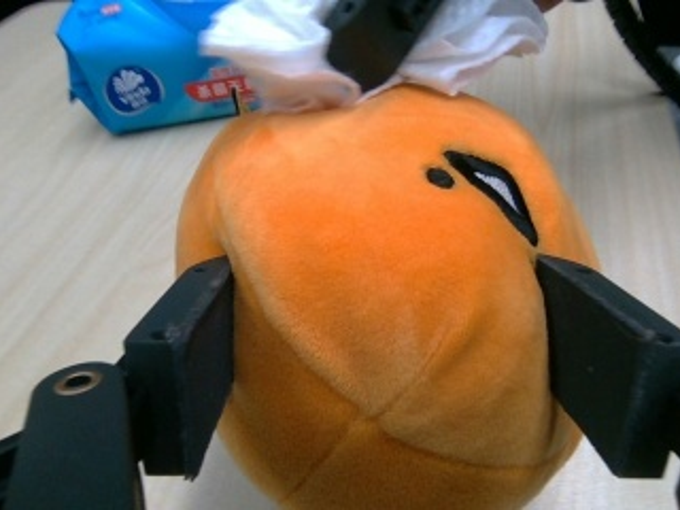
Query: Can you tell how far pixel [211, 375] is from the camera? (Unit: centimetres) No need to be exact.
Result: About 8 cm.
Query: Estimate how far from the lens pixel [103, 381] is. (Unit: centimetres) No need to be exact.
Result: I'd estimate 6 cm.
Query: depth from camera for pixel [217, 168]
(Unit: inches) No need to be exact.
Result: I'd say 4 in.
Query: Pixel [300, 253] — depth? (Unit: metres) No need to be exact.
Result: About 0.08 m.
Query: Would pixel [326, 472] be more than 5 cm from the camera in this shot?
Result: yep
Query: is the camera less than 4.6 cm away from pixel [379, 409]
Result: nope
